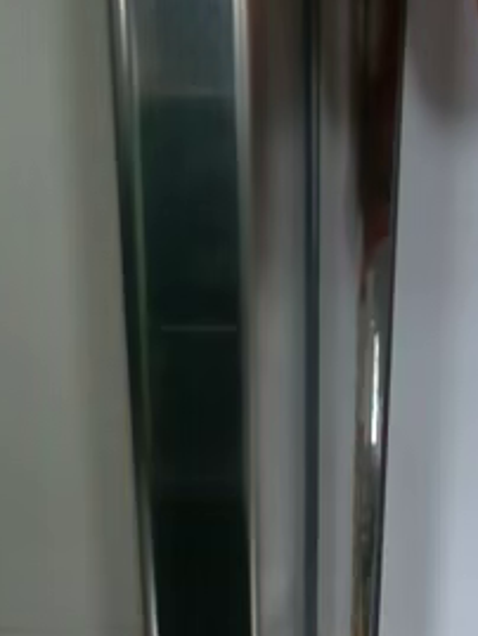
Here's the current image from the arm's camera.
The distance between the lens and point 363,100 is 0.10 m.
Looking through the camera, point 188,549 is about 0.08 m away.
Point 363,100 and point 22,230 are 0.04 m apart.
